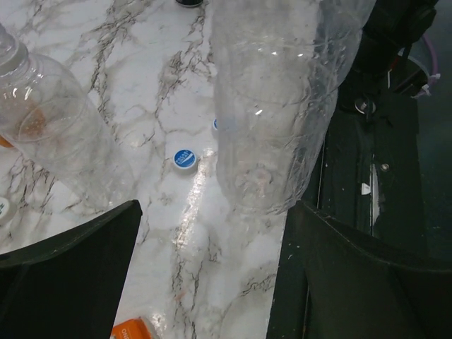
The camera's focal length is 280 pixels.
Input: If I crop the image to keep only what lies left of the gripper, will the bottle at pixel (51, 121) still be in the crop?
A) yes B) no
Output: A
Input: Someone sharing the camera's viewpoint is told to glance toward the bottle at pixel (51, 121). With 12 o'clock straight ahead, should they glance nearer 3 o'clock or 9 o'clock?
A) 9 o'clock B) 3 o'clock
Output: A
